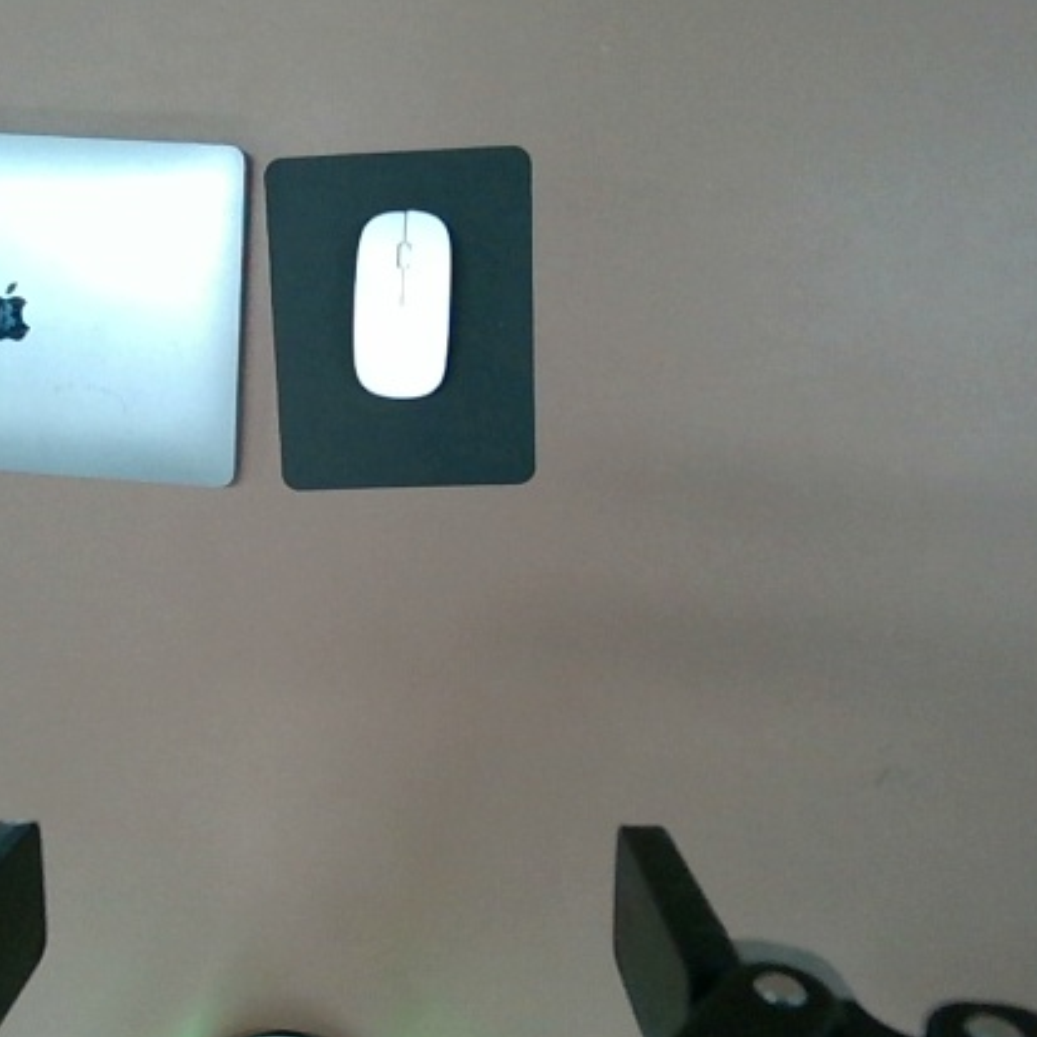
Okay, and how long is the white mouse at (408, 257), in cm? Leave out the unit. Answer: 11.3
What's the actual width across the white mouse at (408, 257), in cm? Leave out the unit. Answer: 5.7
